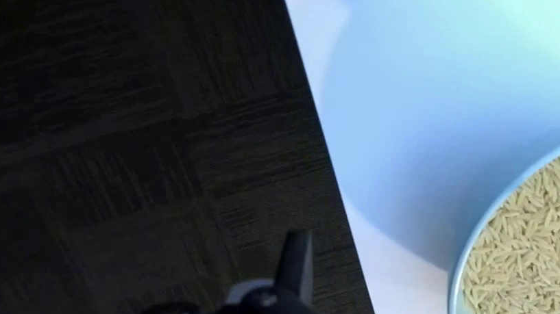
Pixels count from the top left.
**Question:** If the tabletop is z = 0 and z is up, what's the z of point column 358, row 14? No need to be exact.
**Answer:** 0 cm

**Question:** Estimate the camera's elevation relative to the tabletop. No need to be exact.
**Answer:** 24 cm

